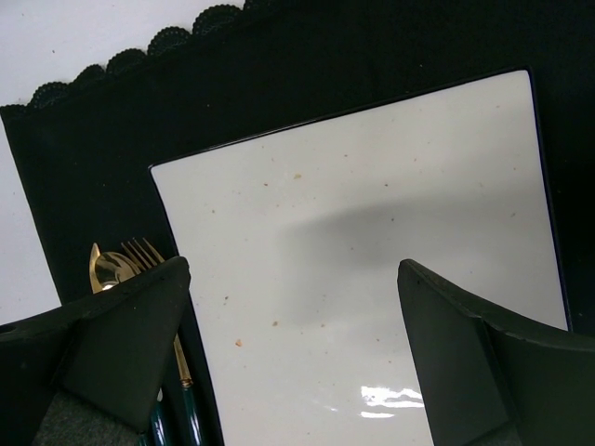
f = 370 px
Relative to the jaws, the side-to-side position of the black placemat @ 265,67 is two centimetres left.
The range from the camera to the black placemat @ 265,67 is twenty-two centimetres.
The gap from the gripper tips to the white square plate @ 296,222 is around seven centimetres.
